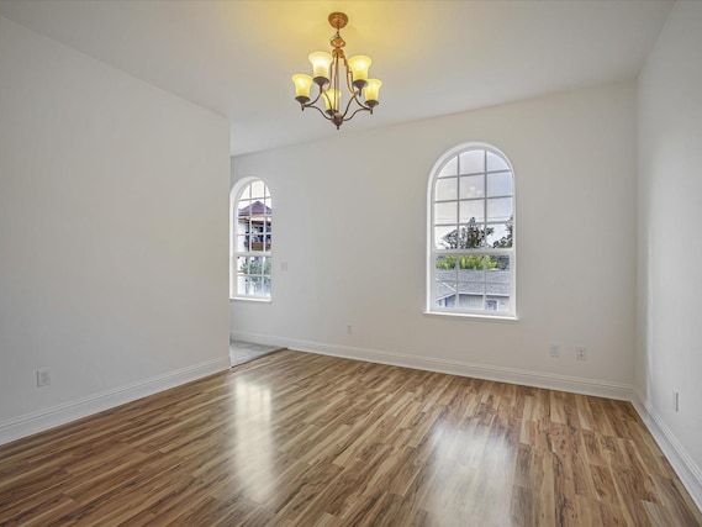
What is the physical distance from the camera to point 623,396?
3.05m

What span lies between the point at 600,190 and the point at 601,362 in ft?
5.07

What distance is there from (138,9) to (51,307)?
214 centimetres

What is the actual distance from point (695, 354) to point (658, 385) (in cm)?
75

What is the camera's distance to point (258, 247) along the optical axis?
5596mm

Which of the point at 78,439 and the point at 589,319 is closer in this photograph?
the point at 78,439

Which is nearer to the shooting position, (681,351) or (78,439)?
(681,351)

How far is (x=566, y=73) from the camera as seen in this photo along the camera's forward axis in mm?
2957

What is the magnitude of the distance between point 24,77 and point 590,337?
489 centimetres

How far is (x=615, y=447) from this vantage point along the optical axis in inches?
89.9

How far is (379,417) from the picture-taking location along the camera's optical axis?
2793 millimetres

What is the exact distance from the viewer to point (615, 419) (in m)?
2.69

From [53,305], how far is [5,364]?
453 millimetres

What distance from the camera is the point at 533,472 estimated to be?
2033mm

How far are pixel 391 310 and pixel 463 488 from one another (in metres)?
2.46

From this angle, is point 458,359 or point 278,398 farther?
point 458,359

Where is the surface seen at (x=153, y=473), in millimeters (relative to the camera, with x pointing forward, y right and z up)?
(2113, -1123, -1198)

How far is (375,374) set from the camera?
387cm

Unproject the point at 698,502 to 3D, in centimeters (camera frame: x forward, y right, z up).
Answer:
(171, 172, -119)

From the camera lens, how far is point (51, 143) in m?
2.73

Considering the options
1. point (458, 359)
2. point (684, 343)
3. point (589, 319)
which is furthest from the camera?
point (458, 359)

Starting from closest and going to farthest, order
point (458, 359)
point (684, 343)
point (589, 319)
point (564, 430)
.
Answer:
point (684, 343)
point (564, 430)
point (589, 319)
point (458, 359)

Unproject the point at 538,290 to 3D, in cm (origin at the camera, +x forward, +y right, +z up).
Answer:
(344, 184, -27)
